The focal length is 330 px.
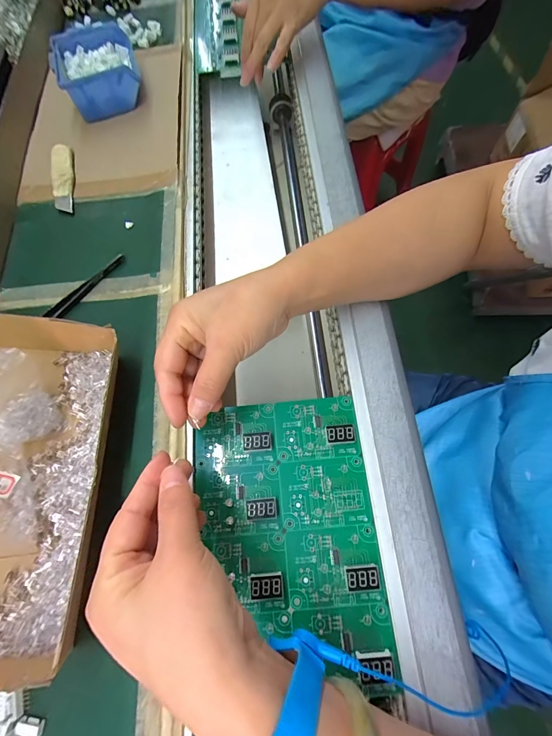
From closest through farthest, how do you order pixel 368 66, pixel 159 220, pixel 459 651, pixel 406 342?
1. pixel 459 651
2. pixel 159 220
3. pixel 368 66
4. pixel 406 342

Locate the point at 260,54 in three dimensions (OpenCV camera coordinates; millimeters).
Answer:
(-20, -406, 427)

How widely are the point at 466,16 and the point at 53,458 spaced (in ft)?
3.24

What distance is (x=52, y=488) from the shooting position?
0.24 m

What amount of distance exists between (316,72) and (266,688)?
25.30 inches

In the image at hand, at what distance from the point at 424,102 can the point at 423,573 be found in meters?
0.94

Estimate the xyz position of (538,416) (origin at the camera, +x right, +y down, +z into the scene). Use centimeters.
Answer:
(18.9, 3.5, 23.7)

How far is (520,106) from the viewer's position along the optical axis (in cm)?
96.2

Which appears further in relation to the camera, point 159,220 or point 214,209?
point 214,209

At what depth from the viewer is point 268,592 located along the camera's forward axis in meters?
0.23

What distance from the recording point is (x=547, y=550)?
19.2 cm

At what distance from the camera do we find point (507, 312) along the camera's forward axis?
1.06 meters

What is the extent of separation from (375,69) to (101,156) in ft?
1.96

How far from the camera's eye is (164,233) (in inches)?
13.77

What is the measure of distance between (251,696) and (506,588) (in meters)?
0.28

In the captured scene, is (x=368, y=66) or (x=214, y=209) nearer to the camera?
(x=214, y=209)

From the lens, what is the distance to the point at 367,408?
10.97 inches

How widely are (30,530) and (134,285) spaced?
0.733 feet

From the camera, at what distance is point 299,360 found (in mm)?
428

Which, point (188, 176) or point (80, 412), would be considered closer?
point (80, 412)

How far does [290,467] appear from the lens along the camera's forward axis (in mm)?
273

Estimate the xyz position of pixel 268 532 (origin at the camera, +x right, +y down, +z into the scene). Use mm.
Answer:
(-5, 128, 257)

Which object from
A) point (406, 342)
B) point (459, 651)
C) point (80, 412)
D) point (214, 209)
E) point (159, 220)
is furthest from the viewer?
point (406, 342)
